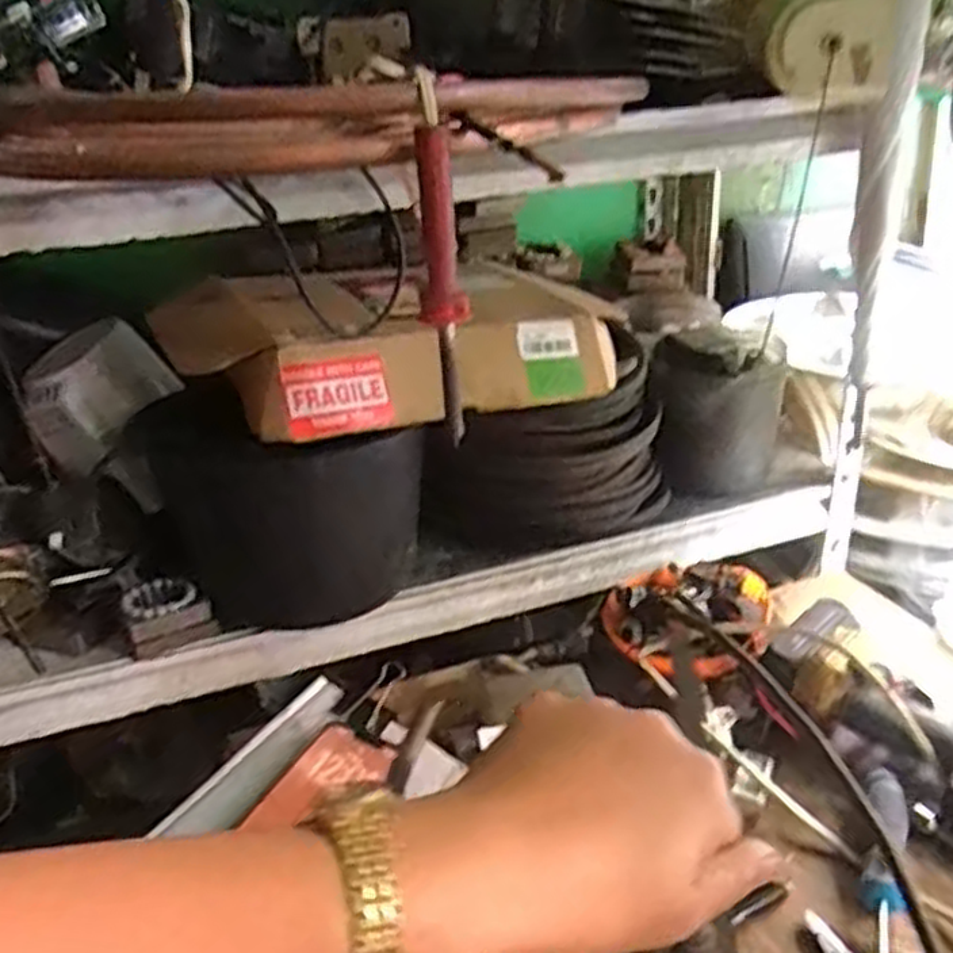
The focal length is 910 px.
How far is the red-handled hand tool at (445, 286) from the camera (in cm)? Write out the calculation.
Edges: (441, 124), (451, 439)
True span across the line of sight ≈ 18.1 cm
Apparent span = sqrt((451 - 441)^2 + (439 - 124)^2) = 315 px
Depth = focal length * true span / apparent span = 910 * 18.1 / 315 = 52.3 cm
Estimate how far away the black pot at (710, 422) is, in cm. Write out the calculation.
Edges: (718, 325), (718, 498)
True span across the line of sight ≈ 18.0 cm
Apparent span = 498 - 325 = 173 px
Depth = focal length * true span / apparent span = 910 * 18.0 / 173 = 94.7 cm
